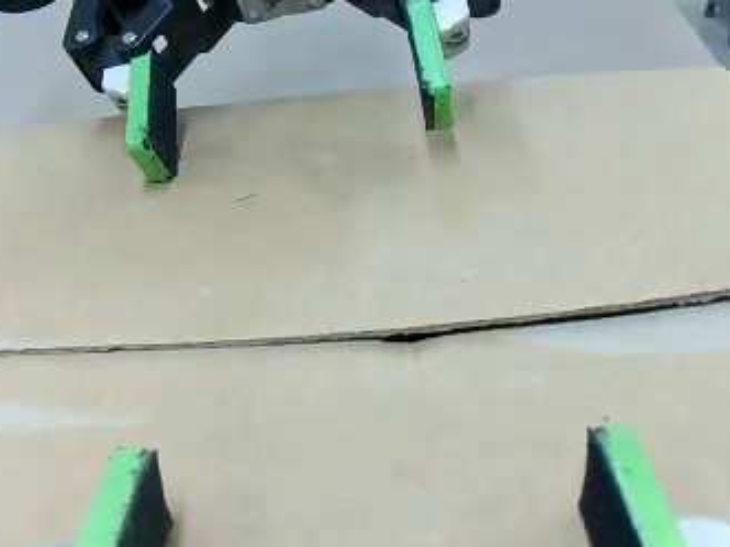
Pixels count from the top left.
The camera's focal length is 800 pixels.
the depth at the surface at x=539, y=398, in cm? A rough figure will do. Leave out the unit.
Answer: 18
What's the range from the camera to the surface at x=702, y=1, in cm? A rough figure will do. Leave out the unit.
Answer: 245
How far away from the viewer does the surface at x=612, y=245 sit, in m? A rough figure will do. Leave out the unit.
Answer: 0.22
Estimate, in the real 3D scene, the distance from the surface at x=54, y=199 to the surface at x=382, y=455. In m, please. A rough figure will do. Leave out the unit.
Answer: 0.15
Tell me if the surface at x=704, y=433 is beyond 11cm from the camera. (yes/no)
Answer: yes
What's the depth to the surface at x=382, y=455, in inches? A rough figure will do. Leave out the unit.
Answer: 7
